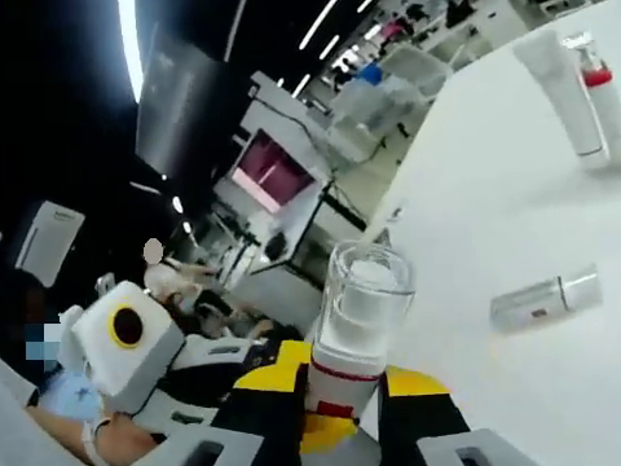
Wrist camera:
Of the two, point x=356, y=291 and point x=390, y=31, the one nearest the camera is point x=356, y=291.
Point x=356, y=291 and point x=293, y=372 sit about 4.3 cm from each other.
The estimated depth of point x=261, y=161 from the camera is 79.3 cm.
